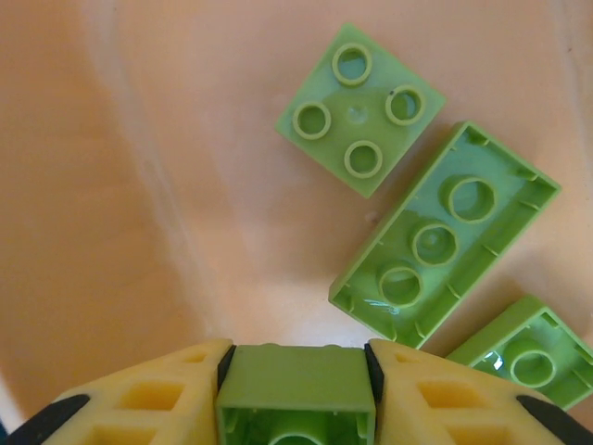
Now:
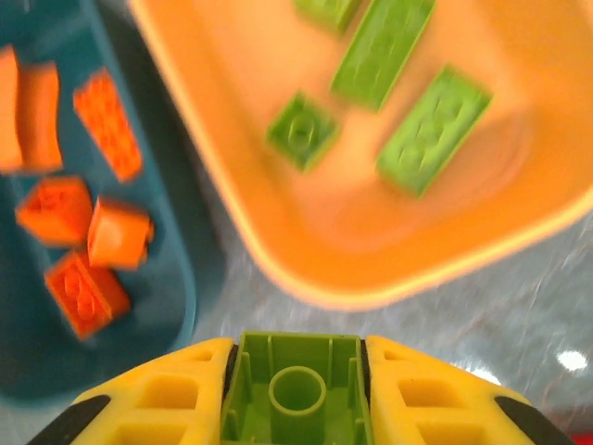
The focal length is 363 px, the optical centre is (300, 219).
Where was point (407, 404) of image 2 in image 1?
on the gripper
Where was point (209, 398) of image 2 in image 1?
on the gripper
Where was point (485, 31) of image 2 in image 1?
out of view
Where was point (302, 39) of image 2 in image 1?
[289, 181]
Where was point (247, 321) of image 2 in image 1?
out of view
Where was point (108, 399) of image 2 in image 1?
on the gripper
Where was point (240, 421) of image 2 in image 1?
on the gripper
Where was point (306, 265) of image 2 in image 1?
out of view
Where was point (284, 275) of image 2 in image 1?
out of view
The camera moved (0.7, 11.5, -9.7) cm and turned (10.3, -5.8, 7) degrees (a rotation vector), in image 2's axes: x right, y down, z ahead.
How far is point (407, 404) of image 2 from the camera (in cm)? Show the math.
In image 1: it moves with the camera, so can't triangulate
Depth ≈ 6.1 cm
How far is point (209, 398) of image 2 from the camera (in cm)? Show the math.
In image 1: it moves with the camera, so can't triangulate
Depth ≈ 6.4 cm
